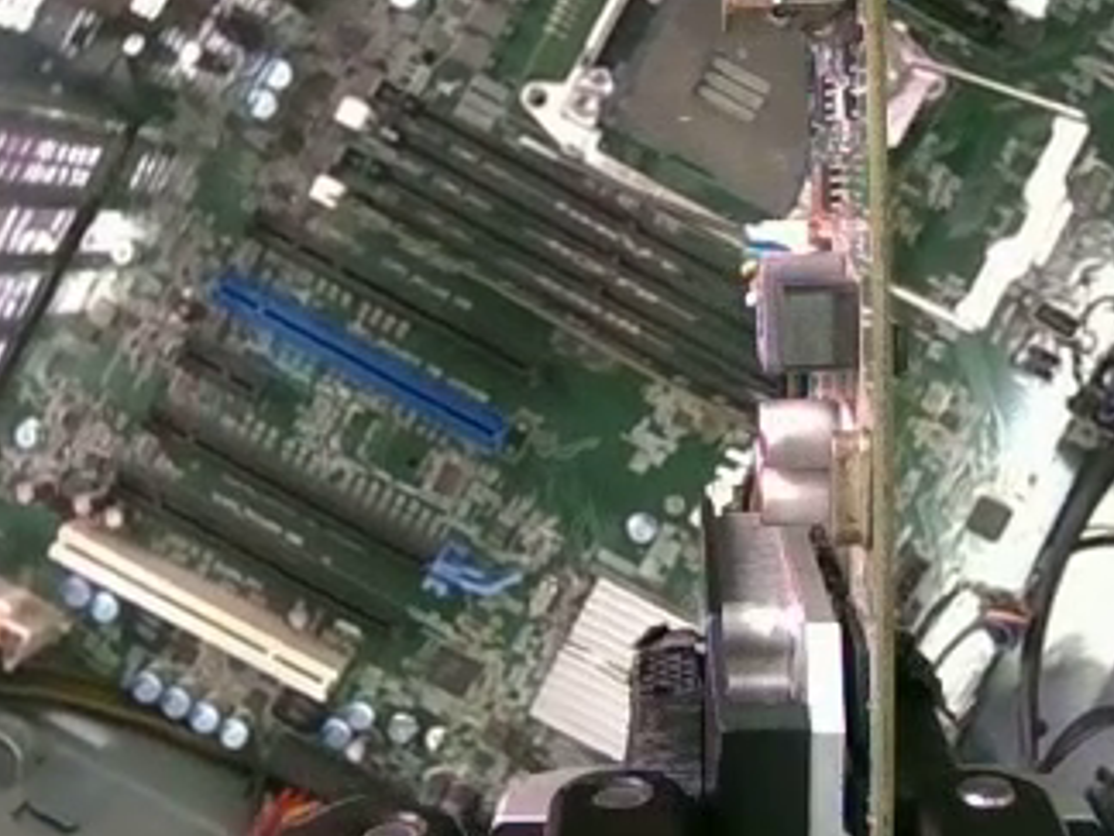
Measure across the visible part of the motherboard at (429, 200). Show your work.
Physical span ≈ 28.6 cm
Edge pixels: (104, 18), (1010, 526)
Span in pixels = √((1010 - 104)² + (526 - 18)²) = 1039 px
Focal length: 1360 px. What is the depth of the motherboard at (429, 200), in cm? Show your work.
Distance = focal length × physical span / span in pixels = 1360 × 28.6 / 1039 = 37.4 cm
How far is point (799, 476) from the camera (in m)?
0.139
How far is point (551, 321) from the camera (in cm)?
37.9
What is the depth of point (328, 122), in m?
0.379
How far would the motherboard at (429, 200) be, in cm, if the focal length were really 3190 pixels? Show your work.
Distance = focal length × physical span / span in pixels = 3190 × 28.6 / 1039 = 87.8 cm
